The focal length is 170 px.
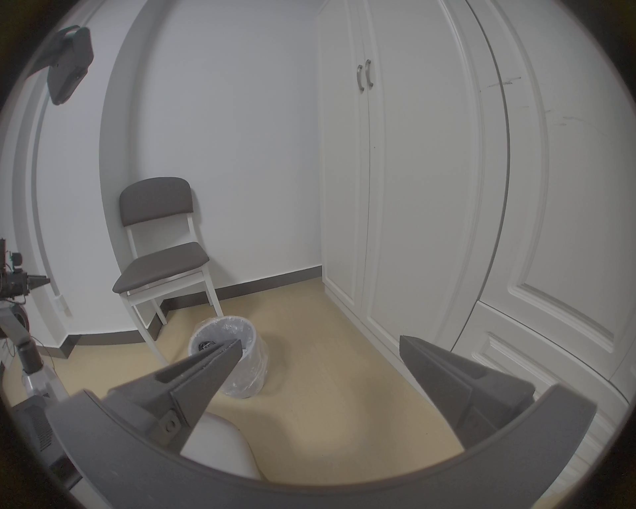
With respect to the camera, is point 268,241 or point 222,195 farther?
point 268,241

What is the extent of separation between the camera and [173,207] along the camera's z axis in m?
0.695

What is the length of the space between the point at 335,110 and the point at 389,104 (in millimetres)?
324

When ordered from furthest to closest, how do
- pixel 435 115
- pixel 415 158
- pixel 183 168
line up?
pixel 183 168 > pixel 415 158 > pixel 435 115

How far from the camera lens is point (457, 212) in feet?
0.984

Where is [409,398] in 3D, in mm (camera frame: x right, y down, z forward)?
(328, 516, 458)

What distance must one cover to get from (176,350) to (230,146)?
3.613 feet

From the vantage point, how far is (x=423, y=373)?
0.208 feet

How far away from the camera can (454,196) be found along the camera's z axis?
0.297 meters

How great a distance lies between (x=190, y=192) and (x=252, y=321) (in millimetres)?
771

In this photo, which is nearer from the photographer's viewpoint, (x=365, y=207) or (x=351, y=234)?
(x=365, y=207)

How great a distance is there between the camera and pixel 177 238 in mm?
806

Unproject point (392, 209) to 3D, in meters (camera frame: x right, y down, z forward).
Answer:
(0.220, -0.133, 0.474)

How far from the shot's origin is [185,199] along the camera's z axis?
0.730m

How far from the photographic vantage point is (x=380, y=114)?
0.409 meters

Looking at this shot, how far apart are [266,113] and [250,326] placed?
109.4 centimetres

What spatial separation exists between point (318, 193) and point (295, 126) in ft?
1.474

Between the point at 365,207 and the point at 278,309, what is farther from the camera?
the point at 278,309

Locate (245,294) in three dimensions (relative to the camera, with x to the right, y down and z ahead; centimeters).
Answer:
(-50.2, 27.0, 110.8)

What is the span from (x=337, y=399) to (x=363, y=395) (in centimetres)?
9.7

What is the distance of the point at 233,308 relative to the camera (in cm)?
96.9

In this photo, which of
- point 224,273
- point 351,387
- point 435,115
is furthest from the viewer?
point 224,273

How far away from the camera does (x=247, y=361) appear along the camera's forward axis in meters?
0.414
